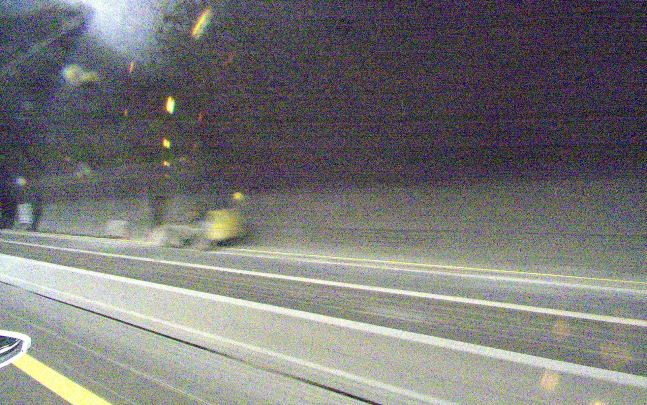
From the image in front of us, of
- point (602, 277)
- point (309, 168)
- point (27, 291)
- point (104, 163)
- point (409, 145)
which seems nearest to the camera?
point (27, 291)

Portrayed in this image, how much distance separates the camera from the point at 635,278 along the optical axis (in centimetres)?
654

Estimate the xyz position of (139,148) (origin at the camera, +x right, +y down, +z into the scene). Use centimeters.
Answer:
(-908, -285, 1626)

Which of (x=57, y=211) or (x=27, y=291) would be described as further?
(x=57, y=211)

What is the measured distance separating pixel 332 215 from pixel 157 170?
33.1ft

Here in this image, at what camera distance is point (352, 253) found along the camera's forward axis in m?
10.4

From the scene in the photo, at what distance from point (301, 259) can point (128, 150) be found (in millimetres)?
12245

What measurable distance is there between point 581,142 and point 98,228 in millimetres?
23158

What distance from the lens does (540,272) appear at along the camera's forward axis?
7.31 meters

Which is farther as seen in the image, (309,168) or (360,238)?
(309,168)

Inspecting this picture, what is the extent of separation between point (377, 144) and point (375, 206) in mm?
1876

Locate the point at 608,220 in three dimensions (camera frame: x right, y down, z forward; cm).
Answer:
(647, 26, 751)

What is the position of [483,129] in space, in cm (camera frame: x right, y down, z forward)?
(415, -198, 858)

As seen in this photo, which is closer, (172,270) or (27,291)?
(27,291)

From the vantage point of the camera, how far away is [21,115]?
60.6 ft

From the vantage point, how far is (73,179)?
21.4 metres

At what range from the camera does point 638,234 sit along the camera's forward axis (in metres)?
7.19

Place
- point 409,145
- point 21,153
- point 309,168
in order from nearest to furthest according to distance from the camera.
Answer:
point 409,145 < point 309,168 < point 21,153

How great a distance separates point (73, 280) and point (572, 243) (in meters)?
10.1

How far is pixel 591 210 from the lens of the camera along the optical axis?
25.2 feet

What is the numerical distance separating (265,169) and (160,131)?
5.60 meters

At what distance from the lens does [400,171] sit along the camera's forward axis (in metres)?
10.0

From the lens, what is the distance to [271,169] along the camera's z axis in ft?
41.4
